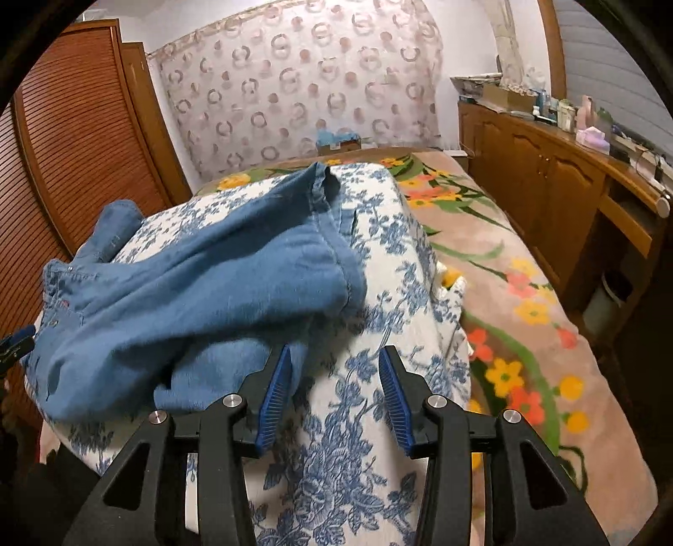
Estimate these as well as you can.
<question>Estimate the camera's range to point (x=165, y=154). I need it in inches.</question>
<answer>61.7 in</answer>
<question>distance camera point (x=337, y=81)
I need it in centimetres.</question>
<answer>148.0 cm</answer>
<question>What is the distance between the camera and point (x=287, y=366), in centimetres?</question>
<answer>10.6 cm</answer>
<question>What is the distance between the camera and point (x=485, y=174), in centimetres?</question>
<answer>144.6 cm</answer>
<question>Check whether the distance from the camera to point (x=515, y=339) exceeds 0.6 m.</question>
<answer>no</answer>
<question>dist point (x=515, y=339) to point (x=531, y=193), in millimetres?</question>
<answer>1041 mm</answer>
